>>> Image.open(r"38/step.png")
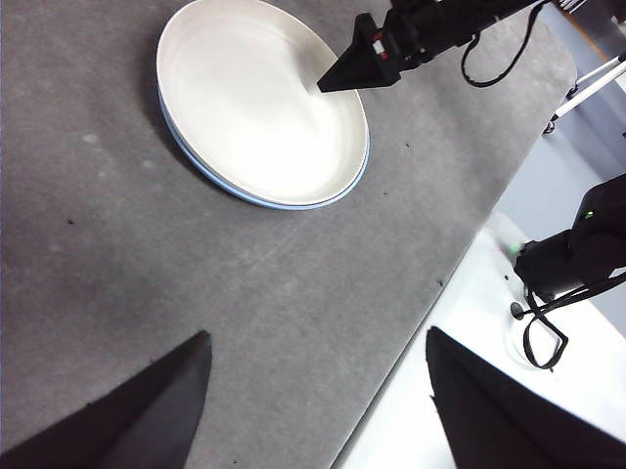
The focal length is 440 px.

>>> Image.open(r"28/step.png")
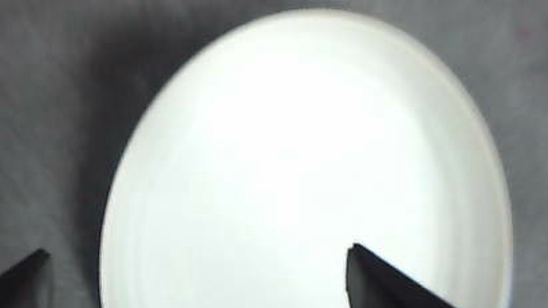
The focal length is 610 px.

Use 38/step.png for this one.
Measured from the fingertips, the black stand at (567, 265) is 16 in away.
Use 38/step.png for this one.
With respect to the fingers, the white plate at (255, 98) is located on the left.
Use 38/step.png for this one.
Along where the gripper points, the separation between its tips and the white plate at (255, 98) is 13 in.
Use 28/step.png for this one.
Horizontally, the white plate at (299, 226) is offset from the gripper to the right.
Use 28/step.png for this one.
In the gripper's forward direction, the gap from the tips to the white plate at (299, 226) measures 6 in.
